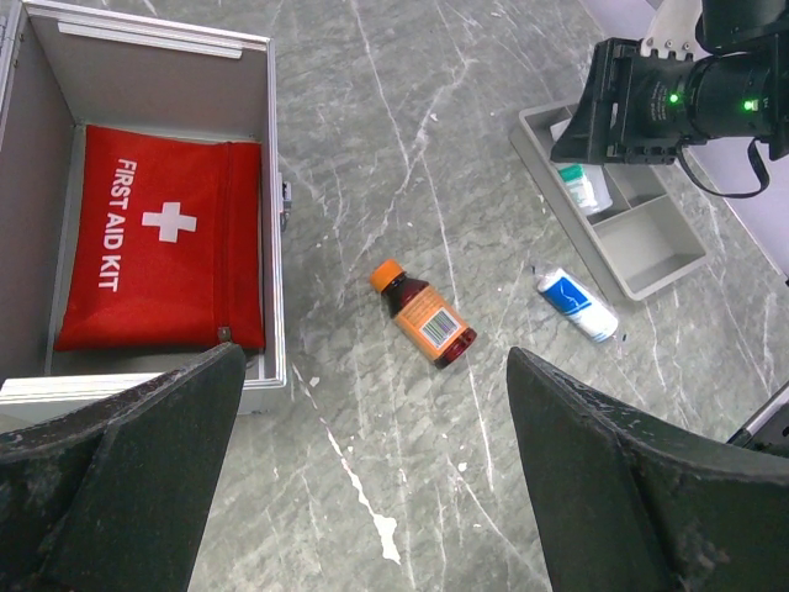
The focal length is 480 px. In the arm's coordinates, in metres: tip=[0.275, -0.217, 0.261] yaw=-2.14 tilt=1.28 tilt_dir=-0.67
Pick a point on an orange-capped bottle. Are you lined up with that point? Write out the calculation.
Orange-capped bottle: pixel (421, 311)
Where the gripper would land if lowered vertically: (297, 444)
Gap right in the image ≈ 0.086 m
Gap up in the image ≈ 0.103 m
Image right, in the arm's axes = (cos(yaw), sin(yaw)) = (cos(-2.14), sin(-2.14)) = (-0.539, -0.842)
Image up, in the arm's axes = (-sin(yaw), cos(yaw)) = (0.842, -0.539)
Move = gap right × image right + gap up × image up = 0.086 × (-0.539, -0.842) + 0.103 × (0.842, -0.539) = (0.040, -0.128) m
New position = tip + move = (0.275, -0.217) + (0.040, -0.128) = (0.315, -0.345) m
Distance to move = √(0.040² + (-0.128)²) = 0.134 m
Lined up (within 0.02 m)? 0.134 ≥ 0.02, so no
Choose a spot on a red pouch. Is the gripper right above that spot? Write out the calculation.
Red pouch: pixel (165, 274)
Where the gripper would land if lowered vertically: (297, 444)
Gap right in the image ≈ -0.107 m
Gap up in the image ≈ 0.106 m
Image right, in the arm's axes = (cos(yaw), sin(yaw)) = (cos(-2.14), sin(-2.14)) = (-0.539, -0.842)
Image up, in the arm's axes = (-sin(yaw), cos(yaw)) = (0.842, -0.539)
Move = gap right × image right + gap up × image up = -0.107 × (-0.539, -0.842) + 0.106 × (0.842, -0.539) = (0.147, 0.033) m
New position = tip + move = (0.275, -0.217) + (0.147, 0.033) = (0.422, -0.184) m
Distance to move = √(0.147² + 0.033²) = 0.151 m
Lined up (within 0.02 m)? 0.151 ≥ 0.02, so no
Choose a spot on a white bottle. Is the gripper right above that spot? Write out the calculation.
White bottle: pixel (562, 290)
Where the gripper would land if lowered vertically: (297, 444)
Gap right in the image ≈ 0.237 m
Gap up in the image ≈ 0.148 m
Image right, in the arm's axes = (cos(yaw), sin(yaw)) = (cos(-2.14), sin(-2.14)) = (-0.539, -0.842)
Image up, in the arm's axes = (-sin(yaw), cos(yaw)) = (0.842, -0.539)
Move = gap right × image right + gap up × image up = 0.237 × (-0.539, -0.842) + 0.148 × (0.842, -0.539) = (-0.003, -0.279) m
New position = tip + move = (0.275, -0.217) + (-0.003, -0.279) = (0.272, -0.496) m
Distance to move = √((-0.003)² + (-0.279)²) = 0.279 m
Lined up (within 0.02 m)? 0.279 ≥ 0.02, so no
